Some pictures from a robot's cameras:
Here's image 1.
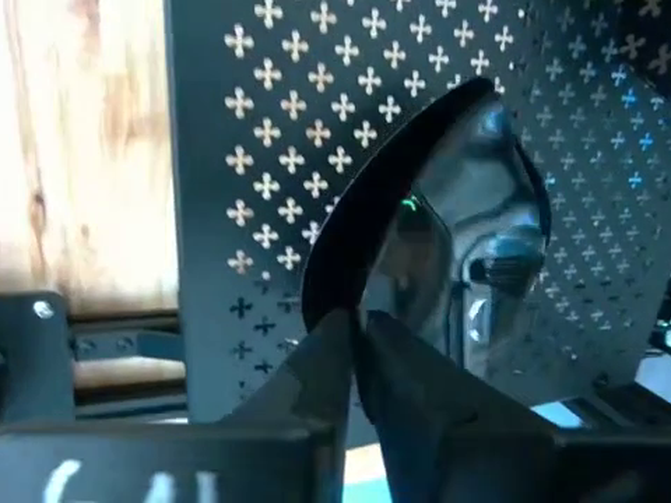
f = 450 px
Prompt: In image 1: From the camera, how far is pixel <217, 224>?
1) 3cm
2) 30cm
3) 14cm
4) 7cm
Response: 3) 14cm

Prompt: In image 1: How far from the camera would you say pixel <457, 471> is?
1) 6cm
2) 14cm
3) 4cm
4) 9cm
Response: 1) 6cm

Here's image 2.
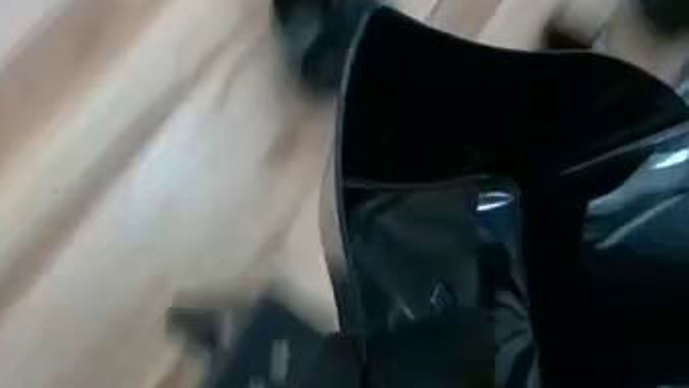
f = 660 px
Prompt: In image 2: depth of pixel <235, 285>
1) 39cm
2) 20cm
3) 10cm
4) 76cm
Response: 1) 39cm

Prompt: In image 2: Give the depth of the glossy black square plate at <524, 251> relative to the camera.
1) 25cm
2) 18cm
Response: 2) 18cm

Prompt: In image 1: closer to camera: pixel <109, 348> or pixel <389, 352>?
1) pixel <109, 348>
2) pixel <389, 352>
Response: 2) pixel <389, 352>

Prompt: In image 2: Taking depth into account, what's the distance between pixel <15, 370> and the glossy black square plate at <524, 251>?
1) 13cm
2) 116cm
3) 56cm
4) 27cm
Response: 4) 27cm

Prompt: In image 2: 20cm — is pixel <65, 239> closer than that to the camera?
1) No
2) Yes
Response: 1) No

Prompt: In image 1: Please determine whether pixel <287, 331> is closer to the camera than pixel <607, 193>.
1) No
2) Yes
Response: 2) Yes

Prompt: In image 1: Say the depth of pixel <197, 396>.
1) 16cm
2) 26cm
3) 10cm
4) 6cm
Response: 1) 16cm

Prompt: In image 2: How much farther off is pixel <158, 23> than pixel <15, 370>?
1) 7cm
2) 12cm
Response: 1) 7cm

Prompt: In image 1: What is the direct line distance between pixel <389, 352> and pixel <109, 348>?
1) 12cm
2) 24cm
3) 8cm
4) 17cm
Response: 2) 24cm

